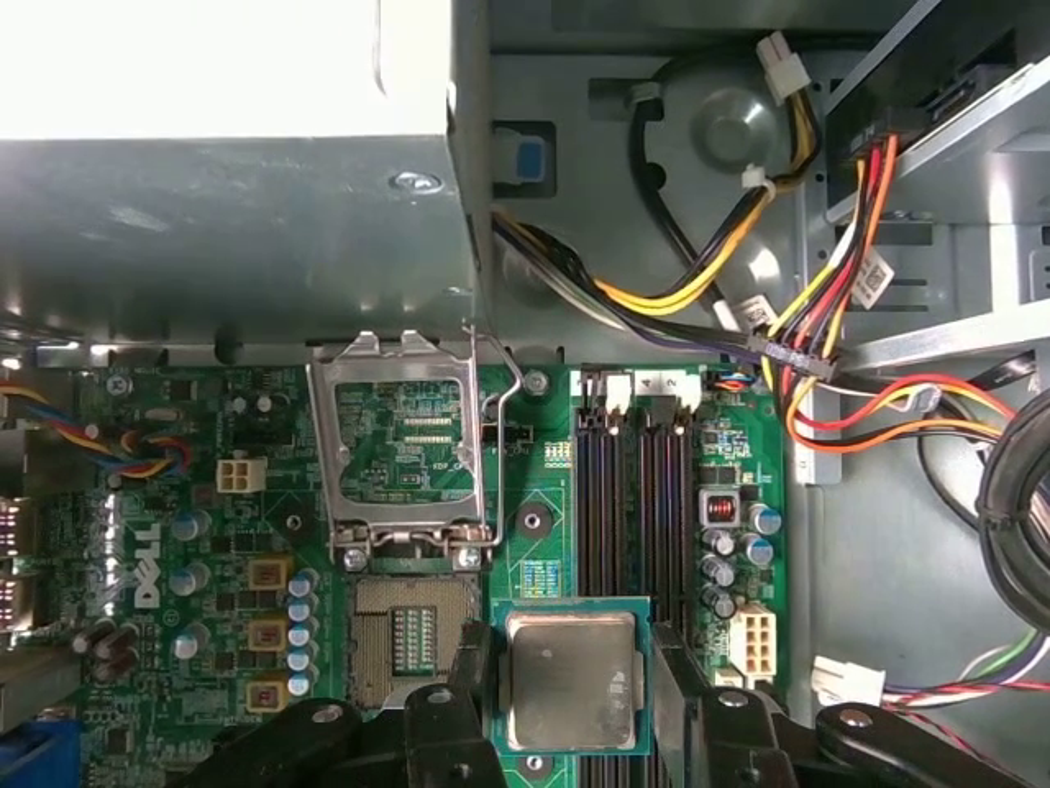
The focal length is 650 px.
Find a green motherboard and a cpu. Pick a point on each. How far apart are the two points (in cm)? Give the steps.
Green motherboard: at (182, 544), depth ≈ 20.3 cm
Cpu: at (573, 677), depth ≈ 15.2 cm
Difference across the image ≈ 12.0 cm
Depth difference = 20.3 - 15.2 = 5.1 cm
Total distance = √(difference across the image² + depth difference²) = √(12.0² + 5.1²) = 13.0 cm
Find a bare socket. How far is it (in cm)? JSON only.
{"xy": [407, 631], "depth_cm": 20.1}
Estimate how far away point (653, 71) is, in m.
0.220
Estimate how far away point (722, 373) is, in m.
0.198
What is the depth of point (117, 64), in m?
0.066
